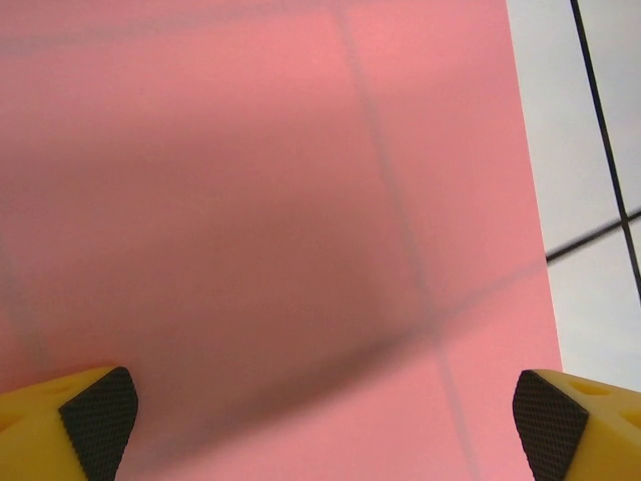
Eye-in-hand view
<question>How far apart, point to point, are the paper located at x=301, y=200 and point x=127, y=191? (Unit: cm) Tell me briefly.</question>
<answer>The distance separating the paper located at x=301, y=200 and point x=127, y=191 is roughly 4.4 centimetres.</answer>
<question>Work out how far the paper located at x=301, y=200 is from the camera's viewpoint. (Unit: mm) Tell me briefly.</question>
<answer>The paper located at x=301, y=200 appears at a camera distance of 111 millimetres.</answer>
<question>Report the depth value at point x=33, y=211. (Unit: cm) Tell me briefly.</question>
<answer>Measured from the camera, point x=33, y=211 is 8.9 centimetres away.</answer>
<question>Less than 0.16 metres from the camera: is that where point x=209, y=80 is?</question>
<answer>yep</answer>
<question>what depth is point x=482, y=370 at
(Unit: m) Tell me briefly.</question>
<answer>Point x=482, y=370 is at a depth of 0.133 metres.</answer>
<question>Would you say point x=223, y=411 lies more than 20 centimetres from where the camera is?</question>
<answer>nope</answer>
